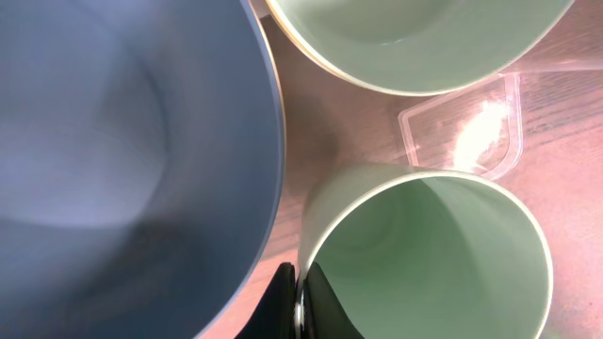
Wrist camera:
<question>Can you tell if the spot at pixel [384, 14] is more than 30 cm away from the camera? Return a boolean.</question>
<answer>false</answer>
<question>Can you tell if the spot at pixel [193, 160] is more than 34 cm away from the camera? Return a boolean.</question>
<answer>false</answer>
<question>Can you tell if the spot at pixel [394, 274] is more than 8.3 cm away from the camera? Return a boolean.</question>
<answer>true</answer>
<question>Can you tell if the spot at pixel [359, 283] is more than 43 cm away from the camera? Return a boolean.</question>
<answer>false</answer>
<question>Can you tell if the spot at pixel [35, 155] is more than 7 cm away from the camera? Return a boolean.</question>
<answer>true</answer>
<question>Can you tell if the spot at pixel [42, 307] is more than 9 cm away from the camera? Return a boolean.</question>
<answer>true</answer>
